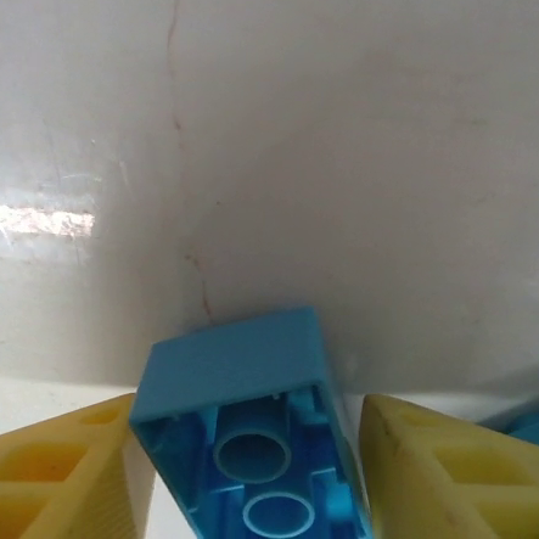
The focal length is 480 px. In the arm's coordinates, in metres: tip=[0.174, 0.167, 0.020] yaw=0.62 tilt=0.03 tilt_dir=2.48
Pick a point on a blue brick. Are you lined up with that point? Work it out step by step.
Blue brick: at (237, 380)
Spot straight below the gripper: (260, 417)
Offset right in the picture ≈ -0.003 m
Offset up in the picture ≈ 0.022 m
Picture right, in the arm's axes = (cos(yaw), sin(yaw)) = (cos(0.62), sin(0.62)) = (0.814, 0.581)
Picture up, in the arm's axes = (-sin(yaw), cos(yaw)) = (-0.581, 0.814)
Move = offset right × picture right + offset up × picture up = -0.003 × (0.814, 0.581) + 0.022 × (-0.581, 0.814) = (-0.015, 0.016) m
Goal = tip + move = (0.174, 0.167) + (-0.015, 0.016) = (0.159, 0.183) m
Length of the move = √((-0.015)² + 0.016²) = 0.022 m
Lined up (within 0.02 m)? 0.022 ≥ 0.02, so no
